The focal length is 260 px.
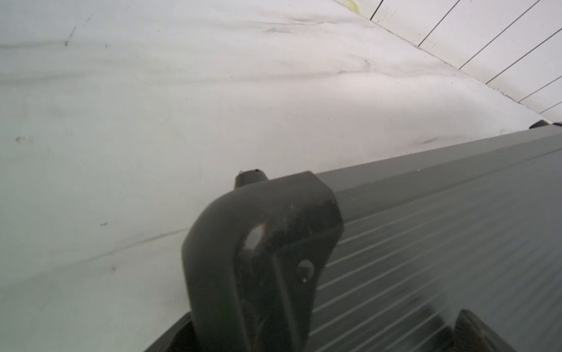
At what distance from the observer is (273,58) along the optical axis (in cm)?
23.2

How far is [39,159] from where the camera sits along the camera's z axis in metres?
0.155

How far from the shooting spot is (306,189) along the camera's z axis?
0.260 ft

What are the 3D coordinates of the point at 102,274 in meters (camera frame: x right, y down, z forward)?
(-0.091, 0.048, 0.146)

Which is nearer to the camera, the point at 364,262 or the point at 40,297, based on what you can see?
the point at 364,262

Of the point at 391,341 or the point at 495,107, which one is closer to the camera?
the point at 391,341

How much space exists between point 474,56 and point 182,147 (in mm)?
377

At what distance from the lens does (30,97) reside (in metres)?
0.163

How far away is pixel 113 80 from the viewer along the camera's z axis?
181 mm

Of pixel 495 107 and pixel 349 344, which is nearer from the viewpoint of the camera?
pixel 349 344

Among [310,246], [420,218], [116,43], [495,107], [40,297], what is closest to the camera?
[310,246]

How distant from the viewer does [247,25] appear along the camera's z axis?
0.768 feet

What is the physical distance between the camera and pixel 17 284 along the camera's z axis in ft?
0.448

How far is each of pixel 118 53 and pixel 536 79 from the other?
500 millimetres

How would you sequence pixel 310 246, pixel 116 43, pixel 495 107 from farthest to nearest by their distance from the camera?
1. pixel 495 107
2. pixel 116 43
3. pixel 310 246

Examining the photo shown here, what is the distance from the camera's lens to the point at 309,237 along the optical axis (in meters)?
0.073

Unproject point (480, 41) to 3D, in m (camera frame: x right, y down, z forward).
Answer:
(0.256, -0.162, 0.295)

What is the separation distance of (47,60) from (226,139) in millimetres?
108

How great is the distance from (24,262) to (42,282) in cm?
1.3

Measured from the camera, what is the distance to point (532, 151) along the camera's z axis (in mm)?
151

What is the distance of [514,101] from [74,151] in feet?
1.768

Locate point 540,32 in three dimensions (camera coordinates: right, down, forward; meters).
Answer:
(0.319, -0.165, 0.271)

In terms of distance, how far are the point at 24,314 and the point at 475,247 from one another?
210 millimetres
